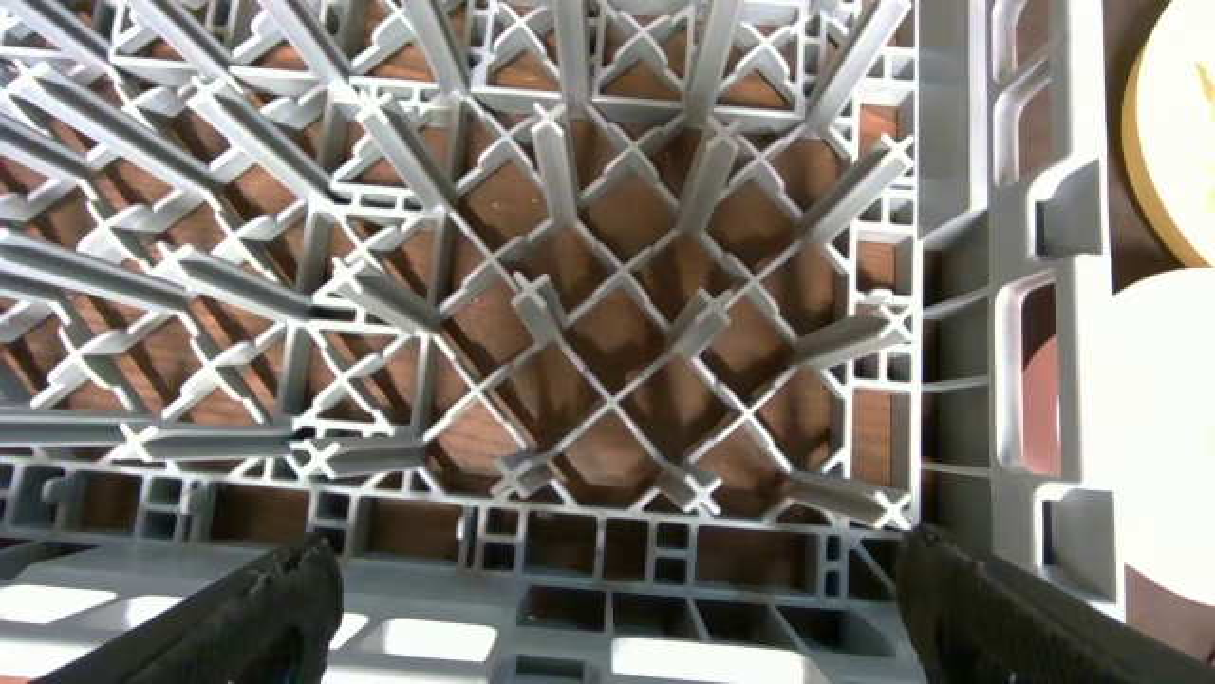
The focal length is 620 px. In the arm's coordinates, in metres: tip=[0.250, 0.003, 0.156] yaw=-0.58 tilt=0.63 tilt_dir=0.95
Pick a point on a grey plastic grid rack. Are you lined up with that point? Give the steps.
Grey plastic grid rack: at (120, 65)
Going straight down, the gripper lands at: (597, 491)
Offset right in the image ~ -0.216 m
Offset up in the image ~ 0.184 m
Image right, in the arm's axes = (cos(yaw), sin(yaw)) = (cos(-0.58), sin(-0.58)) = (0.836, -0.548)
Image up, in the arm's axes = (-sin(yaw), cos(yaw)) = (0.548, 0.836)
Move = offset right * image right + offset up * image up = -0.216 * (0.836, -0.548) + 0.184 * (0.548, 0.836) = (-0.080, 0.272) m
New position = tip + move = (0.250, 0.003) + (-0.080, 0.272) = (0.170, 0.275) m
Distance to move = sqrt((-0.080)**2 + 0.272**2) = 0.284 m
Lined up (within 0.02 m)? 0.284 >= 0.02, so no
